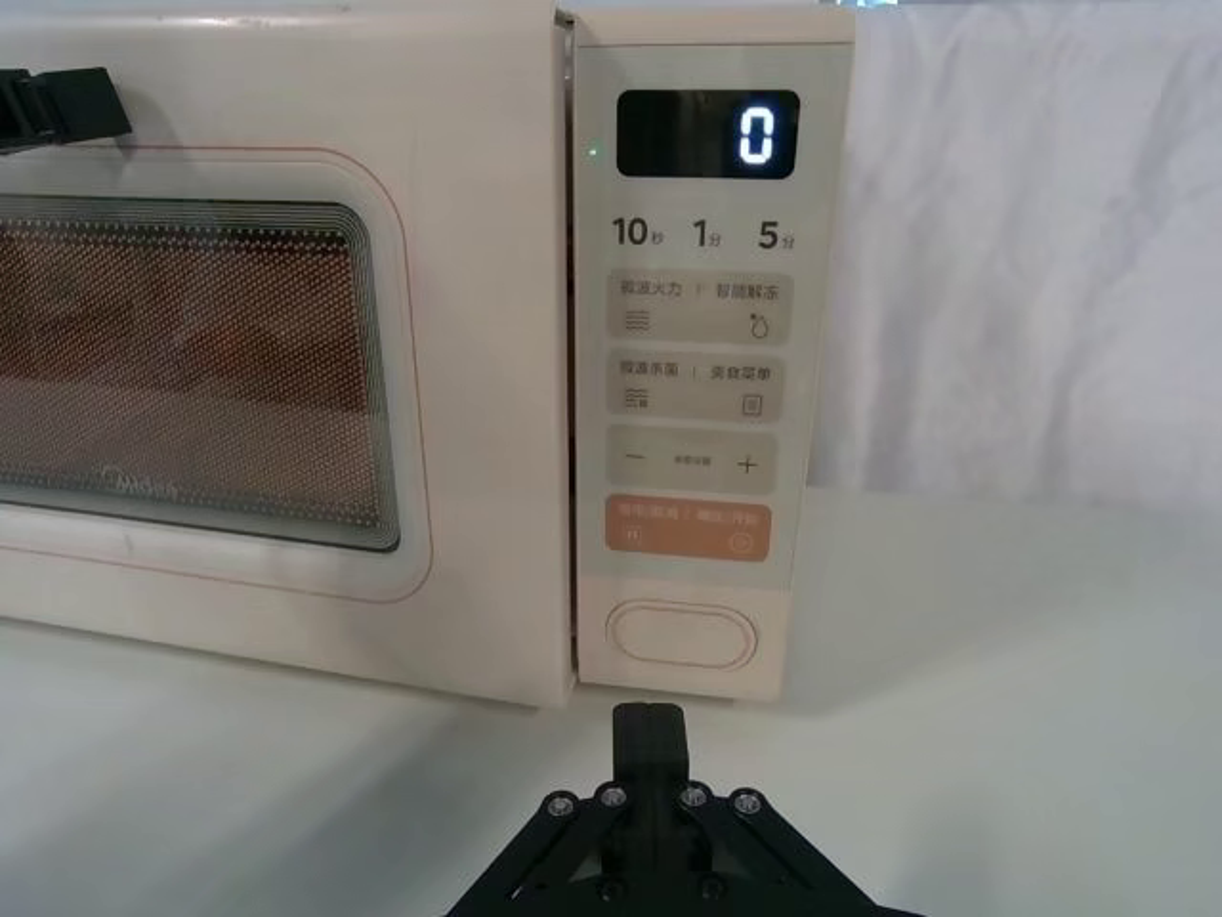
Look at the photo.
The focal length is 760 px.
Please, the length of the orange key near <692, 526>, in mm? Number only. 59
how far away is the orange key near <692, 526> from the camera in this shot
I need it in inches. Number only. 10.6
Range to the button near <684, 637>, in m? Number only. 0.289
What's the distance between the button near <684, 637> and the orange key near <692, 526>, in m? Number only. 0.048
